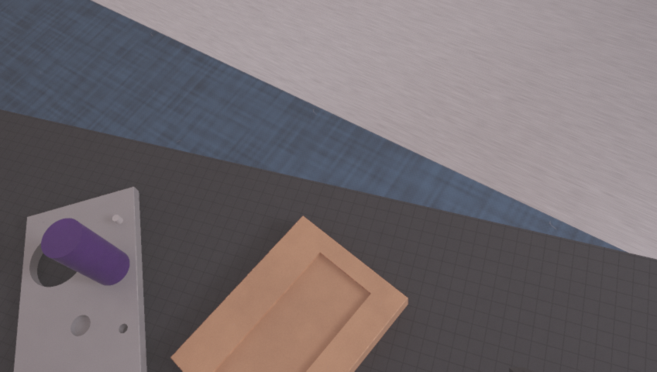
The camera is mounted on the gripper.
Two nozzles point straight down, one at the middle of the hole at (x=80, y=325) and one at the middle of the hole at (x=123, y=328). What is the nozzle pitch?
around 1.3 inches

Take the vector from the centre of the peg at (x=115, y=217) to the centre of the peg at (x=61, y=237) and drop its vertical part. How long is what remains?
around 1.6 inches

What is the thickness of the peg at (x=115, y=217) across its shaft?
around 0.2 inches

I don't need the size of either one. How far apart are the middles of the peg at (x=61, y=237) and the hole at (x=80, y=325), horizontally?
around 1.8 inches

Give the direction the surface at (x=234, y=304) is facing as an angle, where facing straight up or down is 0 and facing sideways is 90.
around 0°

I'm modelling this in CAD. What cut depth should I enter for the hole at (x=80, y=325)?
around 0.2 inches

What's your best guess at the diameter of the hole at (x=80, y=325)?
around 0.6 inches

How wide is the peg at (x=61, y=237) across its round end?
around 1.1 inches

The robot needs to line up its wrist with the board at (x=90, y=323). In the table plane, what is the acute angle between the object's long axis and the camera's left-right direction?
around 76°

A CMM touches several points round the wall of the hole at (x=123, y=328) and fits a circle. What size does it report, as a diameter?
around 0.3 inches

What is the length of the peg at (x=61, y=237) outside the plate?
around 2.4 inches

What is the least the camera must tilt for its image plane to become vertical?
around 61°

